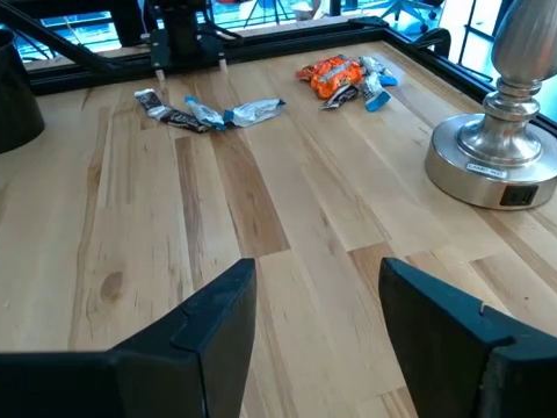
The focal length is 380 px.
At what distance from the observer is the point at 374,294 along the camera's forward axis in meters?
0.29

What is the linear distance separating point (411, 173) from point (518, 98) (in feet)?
0.39

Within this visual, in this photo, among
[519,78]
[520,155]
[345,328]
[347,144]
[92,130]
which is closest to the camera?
[345,328]

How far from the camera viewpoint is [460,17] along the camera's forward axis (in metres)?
3.06

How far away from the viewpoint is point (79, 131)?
0.52 metres

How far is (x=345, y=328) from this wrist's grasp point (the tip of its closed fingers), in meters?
0.18

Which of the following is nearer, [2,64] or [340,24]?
[2,64]

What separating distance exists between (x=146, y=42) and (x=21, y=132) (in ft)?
1.28

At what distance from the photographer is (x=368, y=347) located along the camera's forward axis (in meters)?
0.26

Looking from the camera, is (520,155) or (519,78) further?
(520,155)

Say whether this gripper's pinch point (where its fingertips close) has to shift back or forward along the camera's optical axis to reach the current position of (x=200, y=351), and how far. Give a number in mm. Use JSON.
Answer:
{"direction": "back", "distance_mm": 50}

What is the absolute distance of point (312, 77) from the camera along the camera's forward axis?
0.57m

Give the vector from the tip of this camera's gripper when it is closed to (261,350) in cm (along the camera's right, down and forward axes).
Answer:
(-2.5, 8.0, 15.5)

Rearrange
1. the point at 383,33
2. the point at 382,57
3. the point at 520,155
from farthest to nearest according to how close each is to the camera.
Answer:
the point at 383,33
the point at 382,57
the point at 520,155

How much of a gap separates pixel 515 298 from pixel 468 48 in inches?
124.86

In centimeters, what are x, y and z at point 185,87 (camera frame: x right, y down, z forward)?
(-14.9, -19.3, 60.2)

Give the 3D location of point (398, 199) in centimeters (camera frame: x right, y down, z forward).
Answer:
(12.0, -1.0, 37.2)

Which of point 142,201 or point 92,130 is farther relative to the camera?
point 92,130

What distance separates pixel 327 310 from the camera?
284 mm

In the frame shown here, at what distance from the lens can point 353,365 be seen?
25.0 cm

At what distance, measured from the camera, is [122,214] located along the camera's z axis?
38.3 centimetres

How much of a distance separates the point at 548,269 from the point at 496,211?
72mm

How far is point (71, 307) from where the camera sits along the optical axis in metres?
0.30

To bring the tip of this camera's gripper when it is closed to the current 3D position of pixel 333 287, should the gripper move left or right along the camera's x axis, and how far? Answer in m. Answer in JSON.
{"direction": "right", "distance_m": 0.031}

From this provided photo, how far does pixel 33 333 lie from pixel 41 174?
0.23m

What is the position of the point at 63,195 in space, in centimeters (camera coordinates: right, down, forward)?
(-23.4, -1.5, 41.3)

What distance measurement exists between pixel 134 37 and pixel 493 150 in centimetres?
98.9
